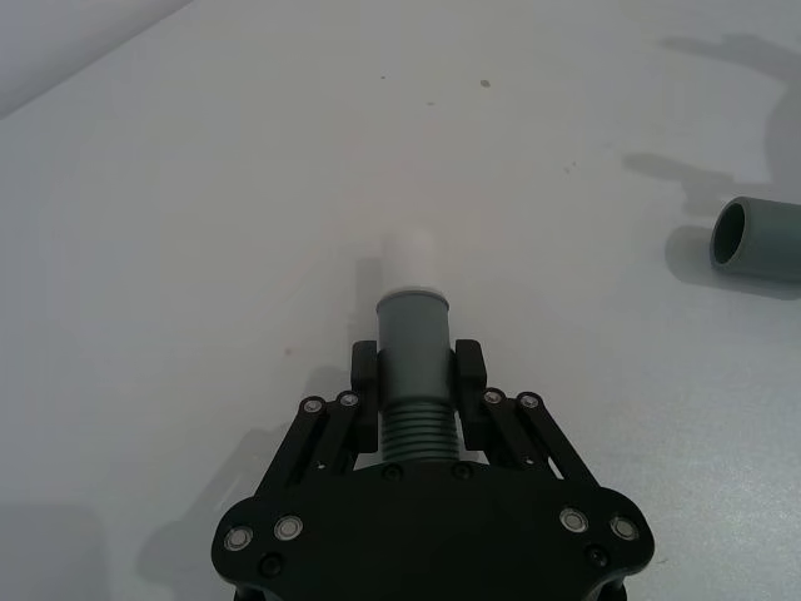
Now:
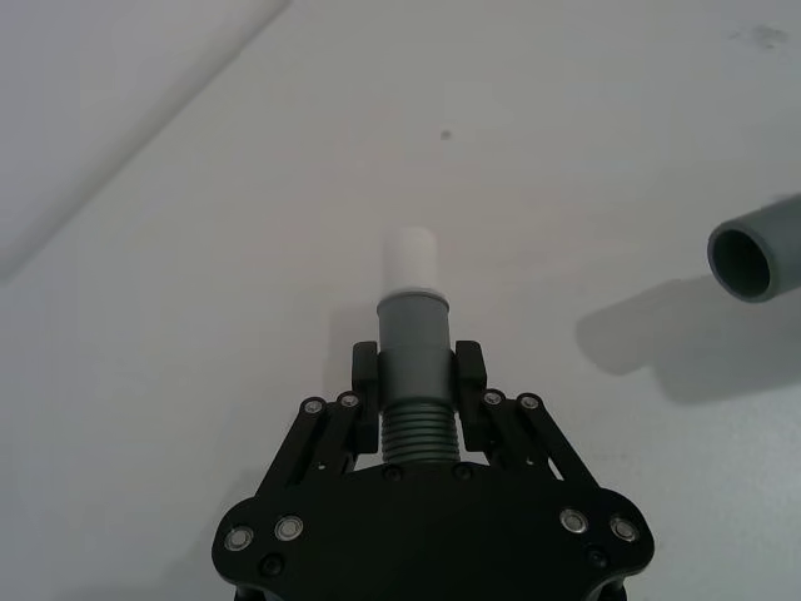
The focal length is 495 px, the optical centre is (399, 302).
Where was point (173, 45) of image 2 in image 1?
out of view
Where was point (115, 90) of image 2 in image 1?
[126, 16]
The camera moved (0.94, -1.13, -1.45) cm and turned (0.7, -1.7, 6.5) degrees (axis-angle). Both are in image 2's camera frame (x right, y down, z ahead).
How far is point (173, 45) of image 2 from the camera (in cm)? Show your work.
Same point in image 1: out of view, so can't triangulate
Depth by eye ≈ 31.4 cm
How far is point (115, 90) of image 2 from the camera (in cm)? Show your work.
Same point in image 1: (126, 16)
Lens distortion: small
Without the rotation = (126, 16) rotated by (-0.7, 1.7, -6.5) degrees = (117, 60)
Shift in y = 60 - 90 = -30 px
Pixels from centre = 60 - 302 = -242 px
Depth = (focal length · move down - pixels from centre · move ahead) / shift = (495 · (-1.13) - (-242) · (-1.45)) / (-30) = (-559.35 - 350.9) / (-30) = -910.25 / (-30) = 30.3 cm
